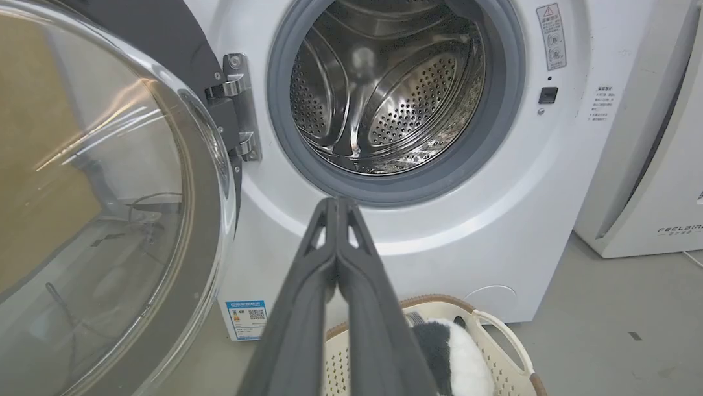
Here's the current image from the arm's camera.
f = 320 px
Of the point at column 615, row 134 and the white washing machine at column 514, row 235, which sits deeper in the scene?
The point at column 615, row 134 lies farther out.
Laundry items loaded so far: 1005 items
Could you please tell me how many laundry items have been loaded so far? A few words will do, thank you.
1005 items
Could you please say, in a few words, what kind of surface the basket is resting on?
A plain grey floor.
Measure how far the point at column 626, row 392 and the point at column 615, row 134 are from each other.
They're about 54.5 centimeters apart.
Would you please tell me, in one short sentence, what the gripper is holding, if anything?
The gripper does not appear to be holding anything.
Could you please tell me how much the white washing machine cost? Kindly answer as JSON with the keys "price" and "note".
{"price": null, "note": "The price can't be told from the photo."}
